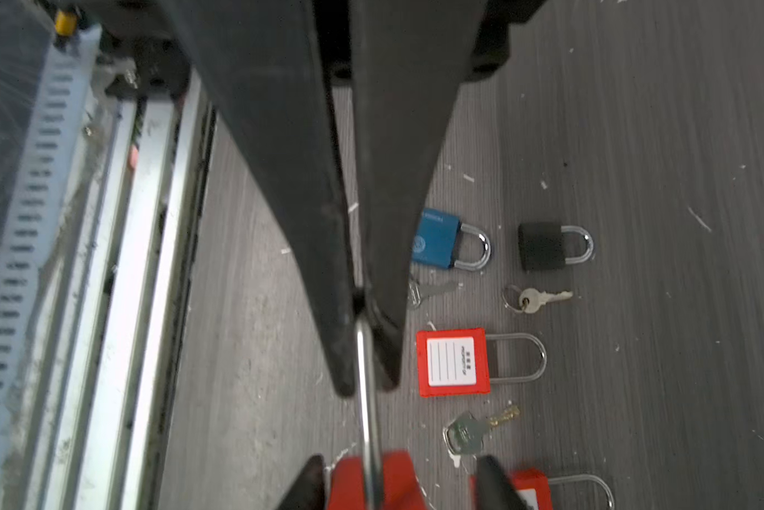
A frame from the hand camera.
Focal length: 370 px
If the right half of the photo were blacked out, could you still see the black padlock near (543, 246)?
no
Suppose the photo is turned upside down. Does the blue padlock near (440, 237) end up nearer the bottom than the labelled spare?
yes
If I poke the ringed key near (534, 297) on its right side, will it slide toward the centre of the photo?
yes
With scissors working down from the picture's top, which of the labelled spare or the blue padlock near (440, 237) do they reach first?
the blue padlock
